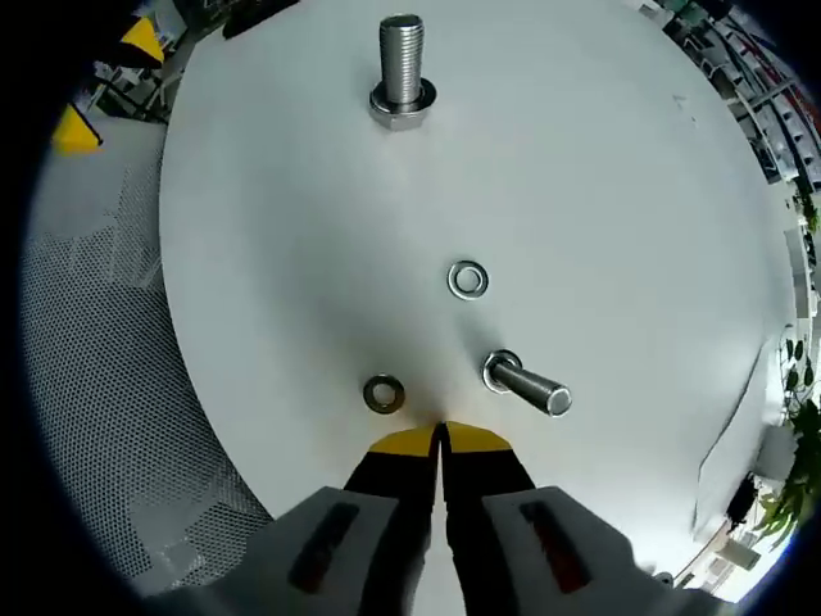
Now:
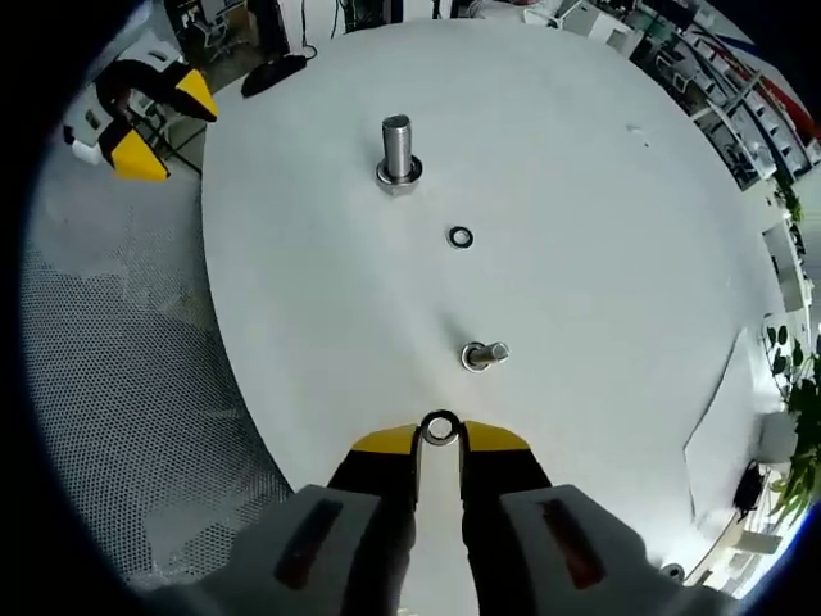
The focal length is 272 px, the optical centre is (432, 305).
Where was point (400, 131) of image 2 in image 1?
[406, 32]
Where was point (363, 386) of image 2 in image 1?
[340, 397]
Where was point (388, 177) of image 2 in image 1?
[385, 104]
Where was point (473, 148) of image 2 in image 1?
[505, 81]
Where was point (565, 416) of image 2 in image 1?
[595, 438]
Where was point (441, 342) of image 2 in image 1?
[451, 340]
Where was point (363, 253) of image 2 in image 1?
[345, 207]
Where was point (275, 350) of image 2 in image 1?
[230, 341]
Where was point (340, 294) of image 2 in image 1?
[310, 266]
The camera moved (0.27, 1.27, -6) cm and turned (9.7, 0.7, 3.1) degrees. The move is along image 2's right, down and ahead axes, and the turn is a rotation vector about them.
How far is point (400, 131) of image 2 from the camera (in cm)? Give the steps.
Match in image 1: (406, 32)
Lens distortion: too large to triangulate
Depth by eye ≈ 14.7 cm
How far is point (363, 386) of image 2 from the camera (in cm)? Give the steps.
Match in image 1: (340, 397)
Lens distortion: small
Corrected for the turn = (340, 397) rotated by (-9.7, -0.7, -3.1) degrees = (336, 458)
Disparity in y = 458 − 386 = 72 px
Pixels from centre = 458 − 305 = 153 px
Depth = (focal length × move down − pixels from centre × move ahead) ÷ disparity = (272 × 1.27 − 153 × (-6)) ÷ 72 = (345.44 − (-918)) ÷ 72 = 1263.44 ÷ 72 = 17.5 cm
